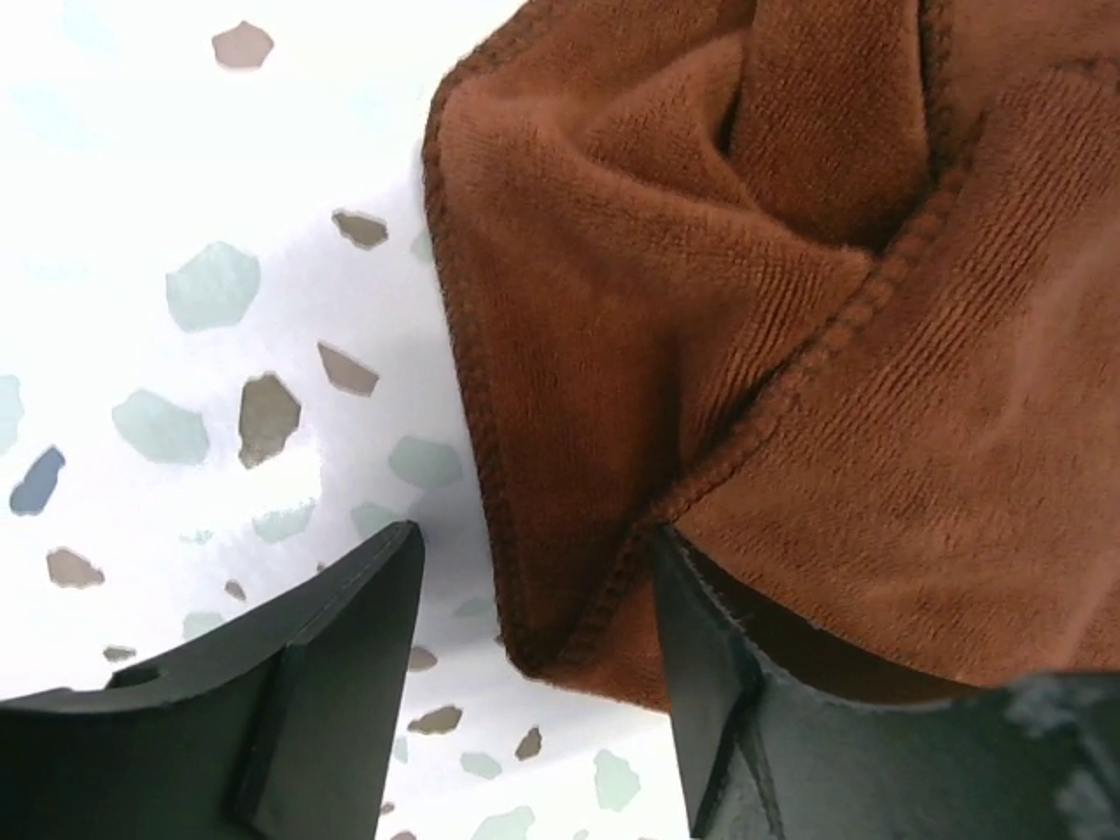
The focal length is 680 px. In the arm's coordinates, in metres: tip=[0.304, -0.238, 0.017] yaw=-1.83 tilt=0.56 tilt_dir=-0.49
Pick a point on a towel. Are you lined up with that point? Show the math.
Towel: at (779, 254)
Going straight down, the gripper lands at: (533, 538)
Offset right in the picture ≈ 0.036 m
Offset up in the picture ≈ 0.061 m
Picture right, in the arm's axes = (cos(yaw), sin(yaw)) = (cos(-1.83), sin(-1.83)) = (-0.256, -0.967)
Picture up, in the arm's axes = (-sin(yaw), cos(yaw)) = (0.967, -0.256)
Move = offset right × picture right + offset up × picture up = 0.036 × (-0.256, -0.967) + 0.061 × (0.967, -0.256) = (0.050, -0.050) m
New position = tip + move = (0.304, -0.238) + (0.050, -0.050) = (0.354, -0.288) m
Length of the move = √(0.050² + (-0.050)²) = 0.071 m
Lined up (within 0.02 m)? 0.071 ≥ 0.02, so no
